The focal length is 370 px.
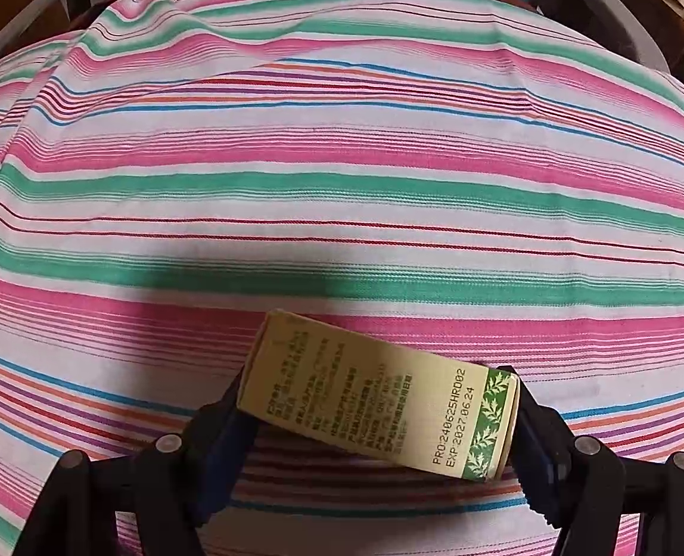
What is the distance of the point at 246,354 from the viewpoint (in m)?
0.129

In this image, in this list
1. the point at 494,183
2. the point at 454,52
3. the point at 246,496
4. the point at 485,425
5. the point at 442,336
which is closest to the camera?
the point at 485,425

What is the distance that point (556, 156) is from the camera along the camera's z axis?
16.4cm

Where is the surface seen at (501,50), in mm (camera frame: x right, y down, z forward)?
(103, -152, 194)

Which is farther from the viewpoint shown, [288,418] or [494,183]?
[494,183]

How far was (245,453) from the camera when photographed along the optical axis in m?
0.094

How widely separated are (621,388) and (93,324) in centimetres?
22.9

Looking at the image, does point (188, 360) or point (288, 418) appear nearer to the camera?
point (288, 418)

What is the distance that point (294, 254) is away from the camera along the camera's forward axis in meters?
0.144

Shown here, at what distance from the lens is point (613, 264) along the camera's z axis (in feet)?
0.464

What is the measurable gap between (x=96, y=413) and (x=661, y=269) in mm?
275

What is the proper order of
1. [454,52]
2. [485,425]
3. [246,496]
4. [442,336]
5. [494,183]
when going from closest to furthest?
[485,425] < [246,496] < [442,336] < [494,183] < [454,52]

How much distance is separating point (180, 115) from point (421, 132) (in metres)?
0.129

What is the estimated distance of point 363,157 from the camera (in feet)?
0.530

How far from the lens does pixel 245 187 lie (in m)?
0.156

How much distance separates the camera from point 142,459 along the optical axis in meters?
0.071

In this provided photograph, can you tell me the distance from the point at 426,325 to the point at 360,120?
0.344 ft

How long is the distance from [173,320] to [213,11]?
0.782 ft

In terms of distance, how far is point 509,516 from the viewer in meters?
0.102

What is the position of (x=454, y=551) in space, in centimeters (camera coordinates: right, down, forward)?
(3.7, 9.7, 9.8)

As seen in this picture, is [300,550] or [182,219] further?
[182,219]

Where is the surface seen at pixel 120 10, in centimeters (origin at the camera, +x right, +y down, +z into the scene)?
(-21.6, -24.4, 22.5)

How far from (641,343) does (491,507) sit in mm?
102
